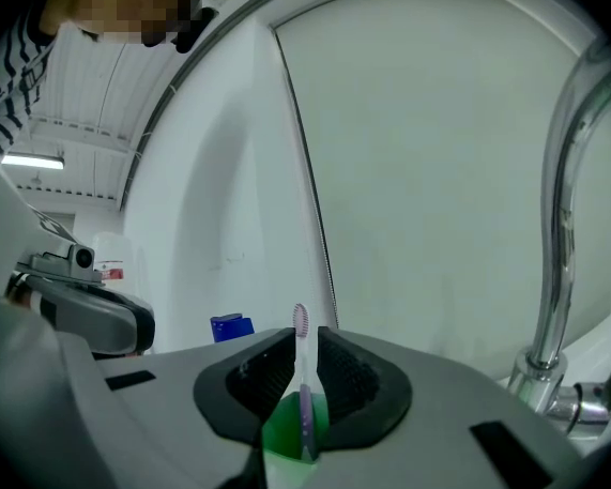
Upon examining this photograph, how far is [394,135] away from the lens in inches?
10.64

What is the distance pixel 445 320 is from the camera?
0.21 meters

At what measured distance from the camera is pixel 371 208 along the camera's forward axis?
0.28 m

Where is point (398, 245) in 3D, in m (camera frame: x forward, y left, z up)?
(0.260, -0.162, -0.002)

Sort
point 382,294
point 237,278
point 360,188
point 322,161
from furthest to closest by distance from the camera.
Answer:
point 322,161 → point 360,188 → point 382,294 → point 237,278

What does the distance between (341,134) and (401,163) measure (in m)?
0.15

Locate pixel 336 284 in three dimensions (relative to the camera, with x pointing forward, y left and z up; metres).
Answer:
(0.305, -0.060, -0.077)

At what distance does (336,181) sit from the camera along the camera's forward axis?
1.054 ft

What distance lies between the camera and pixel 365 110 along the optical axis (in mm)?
299

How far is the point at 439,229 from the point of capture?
0.754 ft

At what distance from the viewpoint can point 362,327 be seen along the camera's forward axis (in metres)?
0.27

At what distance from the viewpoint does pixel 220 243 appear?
10.06 inches

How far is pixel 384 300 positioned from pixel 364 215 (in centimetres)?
15.8

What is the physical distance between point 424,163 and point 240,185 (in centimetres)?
33.1

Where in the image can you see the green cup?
[285, 431]

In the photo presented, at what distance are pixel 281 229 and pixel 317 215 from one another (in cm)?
12.8

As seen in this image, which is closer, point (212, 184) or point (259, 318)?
point (259, 318)

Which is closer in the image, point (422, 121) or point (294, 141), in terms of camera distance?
point (422, 121)
